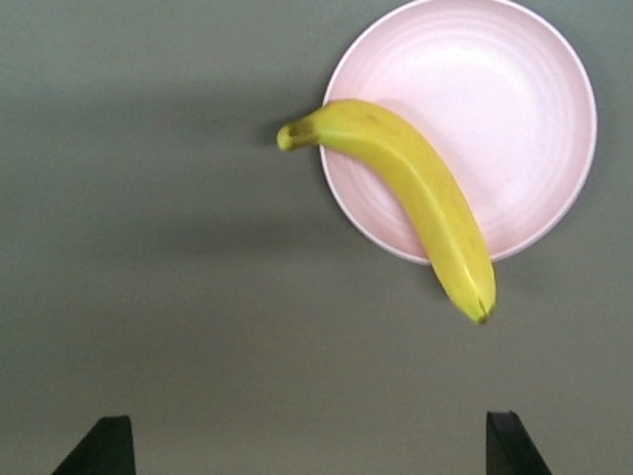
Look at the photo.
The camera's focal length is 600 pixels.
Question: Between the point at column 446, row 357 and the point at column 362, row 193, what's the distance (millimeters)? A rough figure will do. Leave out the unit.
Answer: 161

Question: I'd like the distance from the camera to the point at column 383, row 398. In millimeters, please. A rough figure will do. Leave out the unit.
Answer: 518

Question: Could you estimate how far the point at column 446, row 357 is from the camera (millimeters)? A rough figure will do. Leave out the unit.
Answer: 499

